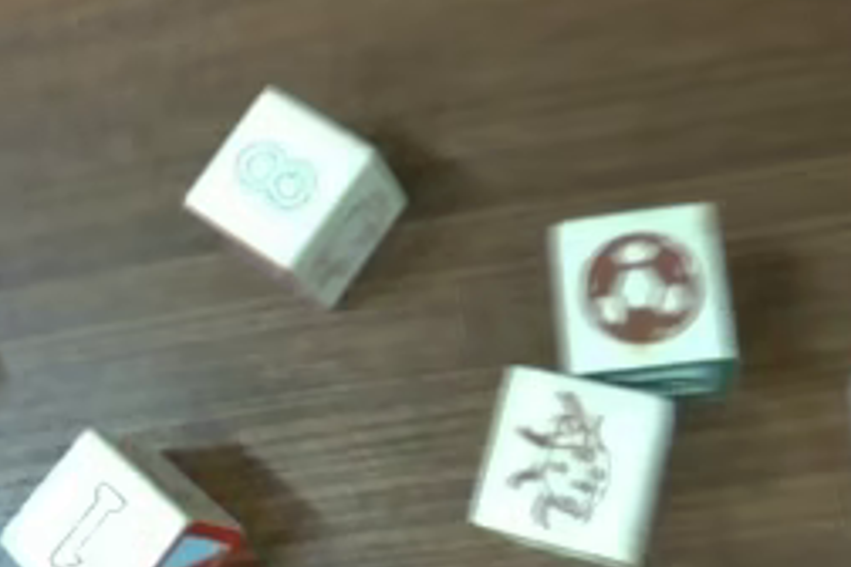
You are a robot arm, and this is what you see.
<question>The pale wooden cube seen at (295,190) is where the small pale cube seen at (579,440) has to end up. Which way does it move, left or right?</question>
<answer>Left</answer>
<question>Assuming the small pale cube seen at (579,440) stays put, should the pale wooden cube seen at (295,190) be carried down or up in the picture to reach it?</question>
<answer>Down</answer>
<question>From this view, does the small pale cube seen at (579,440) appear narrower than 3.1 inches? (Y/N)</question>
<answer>Y</answer>
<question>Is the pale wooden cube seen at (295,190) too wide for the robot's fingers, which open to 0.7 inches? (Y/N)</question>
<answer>Y</answer>
